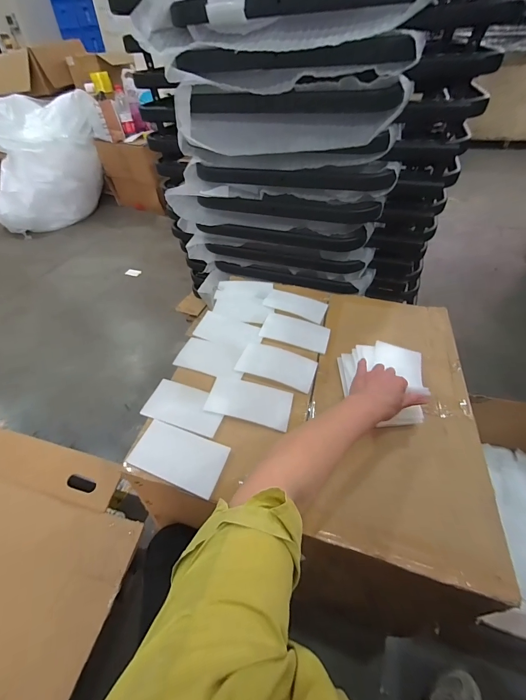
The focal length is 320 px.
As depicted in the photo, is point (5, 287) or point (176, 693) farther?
point (5, 287)

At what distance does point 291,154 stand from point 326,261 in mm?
332

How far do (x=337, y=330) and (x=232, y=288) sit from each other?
0.283 metres

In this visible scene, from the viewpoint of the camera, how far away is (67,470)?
941 mm

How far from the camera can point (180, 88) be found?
27.65 inches

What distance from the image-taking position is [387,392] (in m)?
0.461

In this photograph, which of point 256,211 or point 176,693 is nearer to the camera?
point 176,693

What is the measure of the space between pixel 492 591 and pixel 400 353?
33.4 cm

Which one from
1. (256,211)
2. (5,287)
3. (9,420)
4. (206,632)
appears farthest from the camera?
(5,287)

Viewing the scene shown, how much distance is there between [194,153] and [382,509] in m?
0.929

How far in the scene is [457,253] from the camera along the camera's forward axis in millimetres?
1681

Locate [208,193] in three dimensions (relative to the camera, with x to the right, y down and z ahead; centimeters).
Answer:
(-15.5, -44.4, 84.9)

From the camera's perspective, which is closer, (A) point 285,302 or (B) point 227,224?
(A) point 285,302

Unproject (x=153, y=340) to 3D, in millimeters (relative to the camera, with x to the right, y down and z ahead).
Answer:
(-535, -57, 1500)

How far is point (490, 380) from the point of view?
161.6 cm

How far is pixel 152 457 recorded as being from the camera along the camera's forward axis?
494 mm

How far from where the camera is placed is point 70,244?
2.152 meters

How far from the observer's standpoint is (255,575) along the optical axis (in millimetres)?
227

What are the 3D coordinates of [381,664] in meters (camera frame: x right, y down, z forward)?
(0.250, 0.673, 0.765)

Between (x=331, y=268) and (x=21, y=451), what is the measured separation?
114.9 centimetres

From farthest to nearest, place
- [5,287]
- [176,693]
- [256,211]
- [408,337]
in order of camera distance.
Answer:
[5,287], [256,211], [408,337], [176,693]

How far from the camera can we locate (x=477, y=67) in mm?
698

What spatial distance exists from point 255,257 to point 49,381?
42.43 inches
